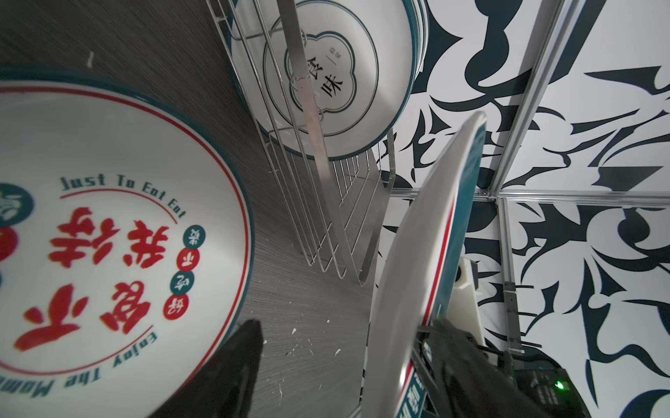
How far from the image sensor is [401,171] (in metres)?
0.938

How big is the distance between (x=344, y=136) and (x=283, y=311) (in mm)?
255

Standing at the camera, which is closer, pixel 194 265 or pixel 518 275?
pixel 194 265

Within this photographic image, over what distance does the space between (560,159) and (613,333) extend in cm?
49.8

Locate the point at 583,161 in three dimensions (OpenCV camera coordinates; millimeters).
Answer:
(727, -108, 708)

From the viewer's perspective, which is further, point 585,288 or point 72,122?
point 585,288

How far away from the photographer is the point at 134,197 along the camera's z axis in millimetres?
152

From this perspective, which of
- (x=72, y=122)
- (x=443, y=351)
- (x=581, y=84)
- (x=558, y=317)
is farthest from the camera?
(x=558, y=317)

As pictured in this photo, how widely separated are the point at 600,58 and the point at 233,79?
680 millimetres

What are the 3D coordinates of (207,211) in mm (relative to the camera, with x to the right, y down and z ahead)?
(-115, 9, 198)

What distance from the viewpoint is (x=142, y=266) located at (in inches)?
6.20

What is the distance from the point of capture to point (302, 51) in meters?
0.169

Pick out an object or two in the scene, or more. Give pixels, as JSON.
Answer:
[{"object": "held plate", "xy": [417, 253]}]

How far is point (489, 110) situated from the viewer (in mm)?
625

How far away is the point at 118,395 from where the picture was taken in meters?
0.142

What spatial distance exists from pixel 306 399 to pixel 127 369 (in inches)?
14.44

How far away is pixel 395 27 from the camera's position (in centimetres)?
21.3

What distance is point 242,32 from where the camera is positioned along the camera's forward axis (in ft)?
0.622
